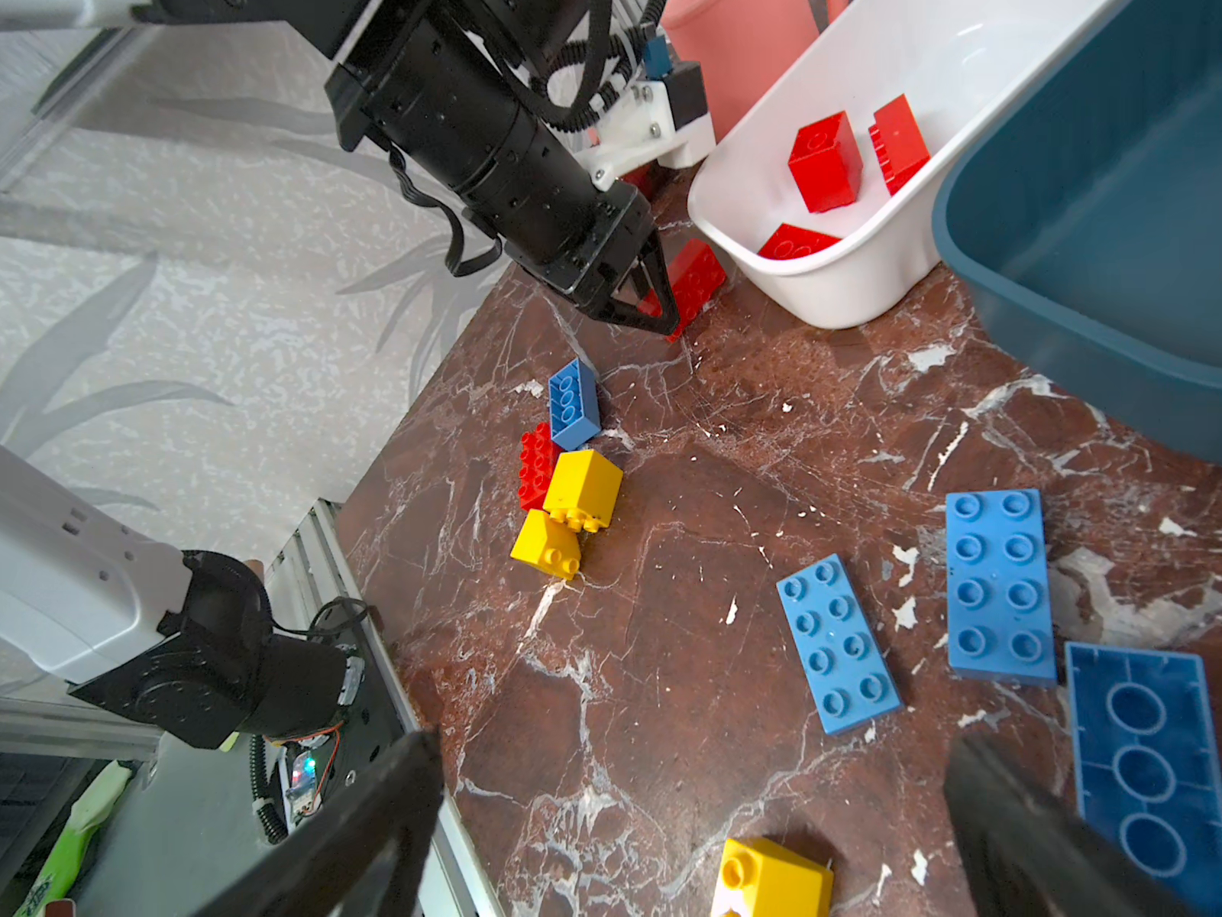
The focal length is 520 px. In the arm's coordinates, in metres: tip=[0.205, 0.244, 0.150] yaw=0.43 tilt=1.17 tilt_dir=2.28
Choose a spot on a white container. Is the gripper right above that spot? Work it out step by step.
White container: at (952, 52)
Where the gripper would land: (890, 802)
Gap right in the picture ≈ 0.139 m
Gap up in the picture ≈ 0.396 m
Picture right, in the arm's axes = (cos(yaw), sin(yaw)) = (cos(0.43), sin(0.43)) = (0.909, 0.417)
Picture up, in the arm's axes = (-sin(yaw), cos(yaw)) = (-0.417, 0.909)
Move = gap right × picture right + gap up × picture up = 0.139 × (0.909, 0.417) + 0.396 × (-0.417, 0.909) = (-0.039, 0.418) m
Goal = tip + move = (0.205, 0.244) + (-0.039, 0.418) = (0.166, 0.662) m
Length of the move = √((-0.039)² + 0.418²) = 0.420 m
Lined up (within 0.02 m)? 0.420 ≥ 0.02, so no
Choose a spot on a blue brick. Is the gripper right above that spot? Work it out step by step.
Blue brick: at (851, 682)
Where the gripper would land: (890, 802)
Gap right in the picture ≈ -0.004 m
Gap up in the picture ≈ 0.038 m
Picture right, in the arm's axes = (cos(yaw), sin(yaw)) = (cos(0.43), sin(0.43)) = (0.909, 0.417)
Picture up, in the arm's axes = (-sin(yaw), cos(yaw)) = (-0.417, 0.909)
Move = gap right × picture right + gap up × picture up = -0.004 × (0.909, 0.417) + 0.038 × (-0.417, 0.909) = (-0.019, 0.033) m
Goal = tip + move = (0.205, 0.244) + (-0.019, 0.033) = (0.186, 0.277) m
Length of the move = √((-0.019)² + 0.033²) = 0.038 m
Lined up (within 0.02 m)? 0.038 ≥ 0.02, so no
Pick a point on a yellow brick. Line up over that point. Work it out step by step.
Yellow brick: at (580, 498)
Where the gripper would land: (890, 802)
Gap right in the picture ≈ -0.144 m
Gap up in the picture ≈ 0.154 m
Picture right, in the arm's axes = (cos(yaw), sin(yaw)) = (cos(0.43), sin(0.43)) = (0.909, 0.417)
Picture up, in the arm's axes = (-sin(yaw), cos(yaw)) = (-0.417, 0.909)
Move = gap right × picture right + gap up × picture up = -0.144 × (0.909, 0.417) + 0.154 × (-0.417, 0.909) = (-0.195, 0.080) m
Goal = tip + move = (0.205, 0.244) + (-0.195, 0.080) = (0.010, 0.324) m
Length of the move = √((-0.195)² + 0.080²) = 0.211 m
Lined up already (within 0.02 m)? 0.211 ≥ 0.02, so no
